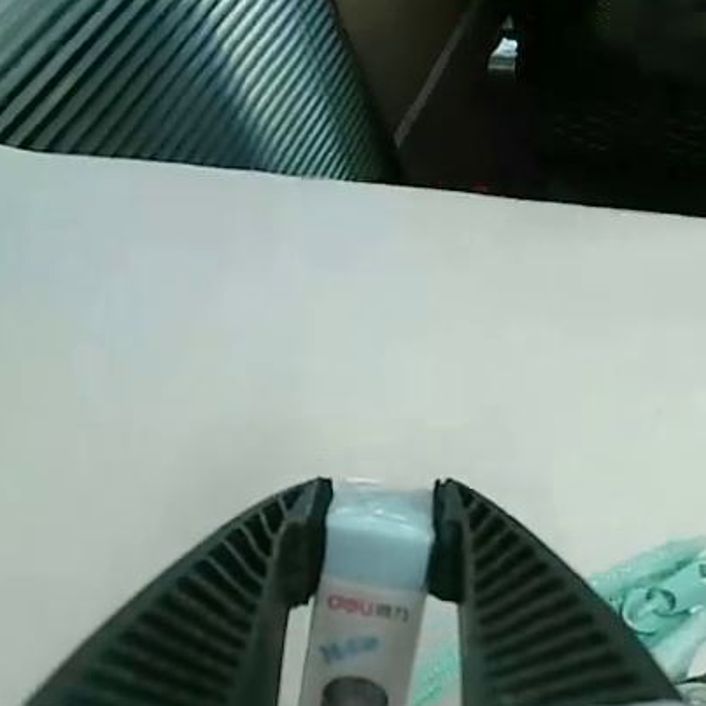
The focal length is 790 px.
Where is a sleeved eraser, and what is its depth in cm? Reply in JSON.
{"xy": [356, 649], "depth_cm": 13.7}
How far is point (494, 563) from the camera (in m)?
0.114
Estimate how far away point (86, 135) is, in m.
0.793
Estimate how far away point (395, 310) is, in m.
0.463
